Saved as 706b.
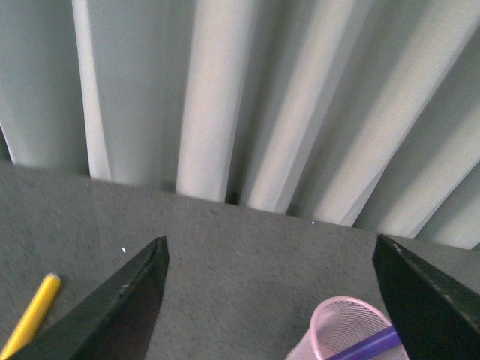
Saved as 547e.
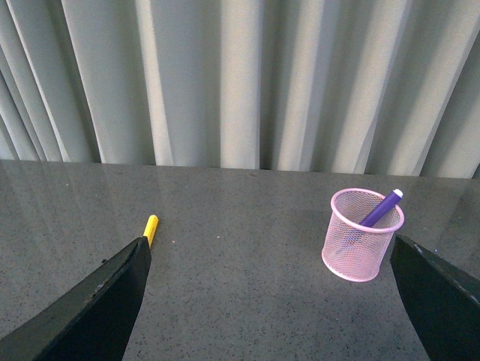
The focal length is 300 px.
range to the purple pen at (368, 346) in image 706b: 26.8 centimetres
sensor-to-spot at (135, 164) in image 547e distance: 68.3 centimetres
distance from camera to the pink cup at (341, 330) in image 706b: 29.9 centimetres
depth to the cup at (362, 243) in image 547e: 36.9 centimetres
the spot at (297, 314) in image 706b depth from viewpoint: 37.9 centimetres
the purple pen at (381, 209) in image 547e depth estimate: 39.0 centimetres
